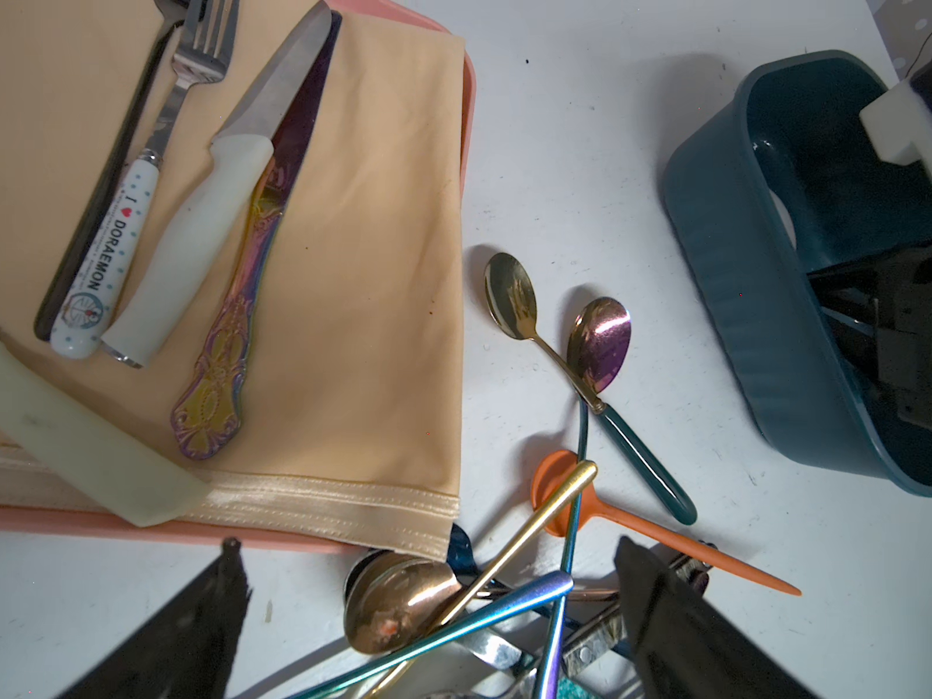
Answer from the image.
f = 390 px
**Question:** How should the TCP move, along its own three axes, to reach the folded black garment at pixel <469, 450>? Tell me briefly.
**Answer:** I can't find the folded black garment in this picture.

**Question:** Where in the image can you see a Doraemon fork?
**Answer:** <129, 211>

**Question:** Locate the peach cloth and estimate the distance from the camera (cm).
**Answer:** <371, 241>, 20.1cm

